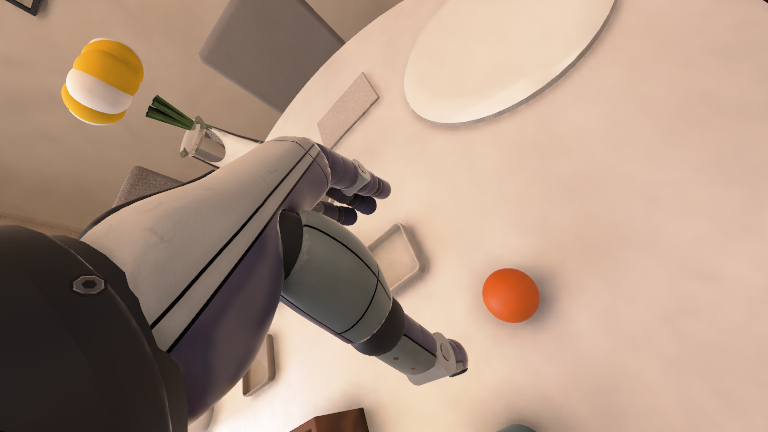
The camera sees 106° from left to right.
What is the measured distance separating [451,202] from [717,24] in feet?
1.058

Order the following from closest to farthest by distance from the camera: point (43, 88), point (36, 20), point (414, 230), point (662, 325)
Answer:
point (662, 325)
point (414, 230)
point (36, 20)
point (43, 88)

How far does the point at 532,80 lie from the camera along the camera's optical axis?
0.387 m

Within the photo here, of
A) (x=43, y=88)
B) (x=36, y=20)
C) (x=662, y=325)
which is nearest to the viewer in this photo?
(x=662, y=325)

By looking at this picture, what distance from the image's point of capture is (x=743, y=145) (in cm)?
25.3

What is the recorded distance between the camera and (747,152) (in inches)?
9.86

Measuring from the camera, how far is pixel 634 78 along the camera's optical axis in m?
0.326

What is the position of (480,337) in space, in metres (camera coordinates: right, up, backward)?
(0.112, -0.141, -0.339)

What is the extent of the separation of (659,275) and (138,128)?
276.1 cm

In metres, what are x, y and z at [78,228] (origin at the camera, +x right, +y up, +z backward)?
(-2.594, -0.106, -2.473)

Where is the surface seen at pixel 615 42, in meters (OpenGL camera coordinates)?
(0.280, 0.210, -0.352)

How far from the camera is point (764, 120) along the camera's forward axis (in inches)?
9.85

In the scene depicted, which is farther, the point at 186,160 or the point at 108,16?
the point at 186,160

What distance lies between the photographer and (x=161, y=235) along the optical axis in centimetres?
5.5

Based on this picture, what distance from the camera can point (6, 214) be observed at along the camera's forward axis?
2204mm

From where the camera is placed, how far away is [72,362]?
3.4cm

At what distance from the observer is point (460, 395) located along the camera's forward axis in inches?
13.06

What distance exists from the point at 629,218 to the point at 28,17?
264.2 cm

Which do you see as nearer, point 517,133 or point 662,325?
point 662,325

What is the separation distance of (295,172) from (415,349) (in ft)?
0.251

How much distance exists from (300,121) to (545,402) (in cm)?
83.9

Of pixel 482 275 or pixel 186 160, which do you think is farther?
pixel 186 160

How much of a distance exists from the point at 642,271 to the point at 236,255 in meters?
0.342
